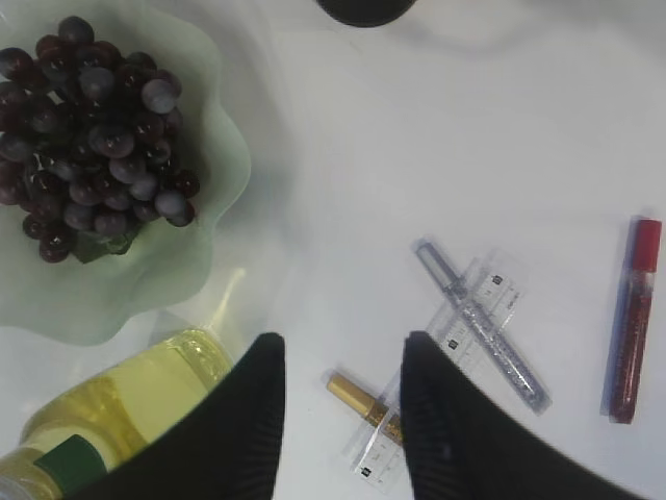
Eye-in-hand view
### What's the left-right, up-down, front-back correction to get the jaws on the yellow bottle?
left: 9.8 centimeters, then down: 8.4 centimeters, then forward: 9.1 centimeters

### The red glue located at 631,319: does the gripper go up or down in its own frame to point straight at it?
down

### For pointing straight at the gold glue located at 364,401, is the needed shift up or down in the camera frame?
down

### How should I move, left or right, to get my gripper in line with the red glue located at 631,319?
right

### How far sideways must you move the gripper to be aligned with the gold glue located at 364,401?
right: 1.7 centimeters

